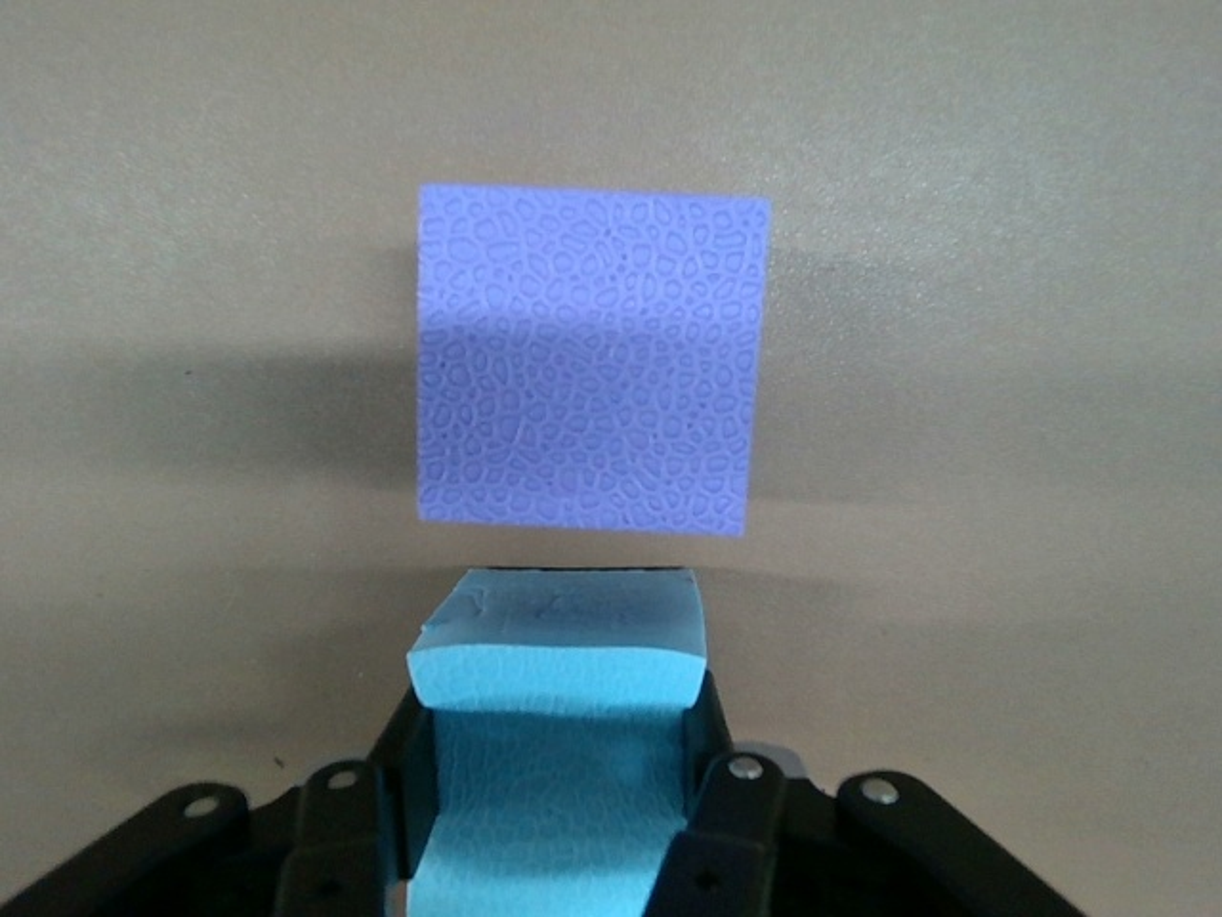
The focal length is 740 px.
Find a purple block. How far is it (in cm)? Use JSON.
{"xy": [592, 316], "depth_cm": 13.2}
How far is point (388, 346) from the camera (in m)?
0.182
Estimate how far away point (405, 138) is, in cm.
17.4
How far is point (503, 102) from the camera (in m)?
0.172
